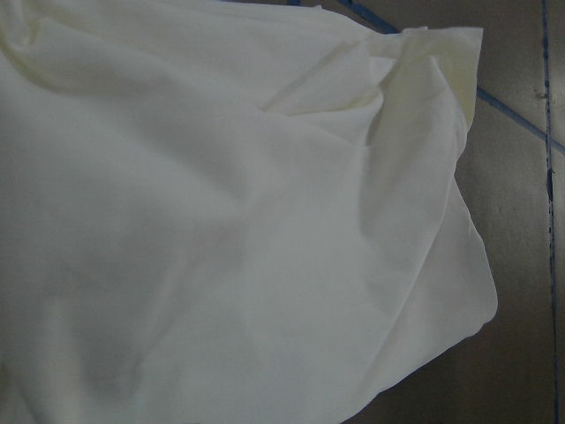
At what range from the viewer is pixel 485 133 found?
1.319ft

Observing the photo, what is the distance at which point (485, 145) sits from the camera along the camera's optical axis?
15.74 inches

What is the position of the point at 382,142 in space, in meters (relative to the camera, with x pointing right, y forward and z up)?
(0.069, 0.283, 0.049)

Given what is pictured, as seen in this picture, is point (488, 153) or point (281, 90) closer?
point (281, 90)

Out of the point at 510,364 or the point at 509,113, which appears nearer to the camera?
the point at 510,364

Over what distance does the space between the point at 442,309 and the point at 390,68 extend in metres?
0.18

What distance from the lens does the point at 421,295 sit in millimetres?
303

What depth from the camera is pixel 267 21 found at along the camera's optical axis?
0.749 ft

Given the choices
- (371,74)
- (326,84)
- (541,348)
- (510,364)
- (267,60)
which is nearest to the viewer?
(267,60)

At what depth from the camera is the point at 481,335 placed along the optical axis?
0.36 meters

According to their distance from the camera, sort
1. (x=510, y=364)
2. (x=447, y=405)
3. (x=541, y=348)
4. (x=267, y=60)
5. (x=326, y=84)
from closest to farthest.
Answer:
(x=267, y=60)
(x=326, y=84)
(x=447, y=405)
(x=510, y=364)
(x=541, y=348)

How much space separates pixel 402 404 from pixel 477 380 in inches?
4.03

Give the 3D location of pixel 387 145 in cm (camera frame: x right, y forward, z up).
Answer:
(7.2, 28.3, 4.8)

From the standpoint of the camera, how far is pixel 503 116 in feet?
1.41

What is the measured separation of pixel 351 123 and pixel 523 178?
0.918 ft

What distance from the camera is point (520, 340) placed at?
1.325 ft

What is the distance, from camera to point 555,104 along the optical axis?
20.53 inches

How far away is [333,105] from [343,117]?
0.01 metres

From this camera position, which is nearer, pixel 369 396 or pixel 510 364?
pixel 369 396

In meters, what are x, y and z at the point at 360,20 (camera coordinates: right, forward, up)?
(0.057, 0.302, 0.143)

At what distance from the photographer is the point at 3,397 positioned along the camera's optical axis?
0.498ft

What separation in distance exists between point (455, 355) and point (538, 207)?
227 mm

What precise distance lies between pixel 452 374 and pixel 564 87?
44.2 cm
